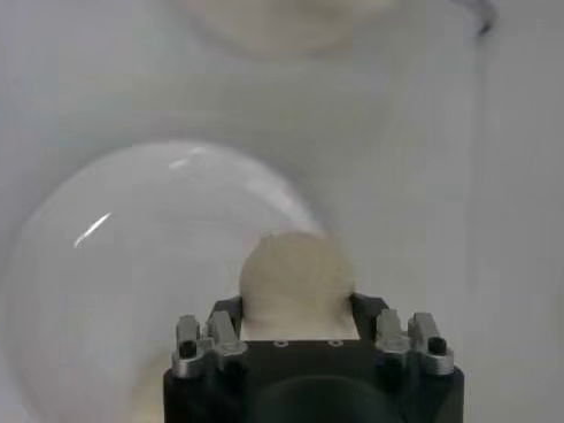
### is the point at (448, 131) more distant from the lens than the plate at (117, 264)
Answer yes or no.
yes

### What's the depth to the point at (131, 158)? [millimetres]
Around 392 millimetres.

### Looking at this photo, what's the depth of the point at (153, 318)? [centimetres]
Depth: 39.1 centimetres.

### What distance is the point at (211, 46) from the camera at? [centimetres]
That's 43.1 centimetres.

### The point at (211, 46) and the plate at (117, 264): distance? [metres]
I'd say 0.260 metres.

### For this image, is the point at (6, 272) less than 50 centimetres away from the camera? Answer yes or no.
yes

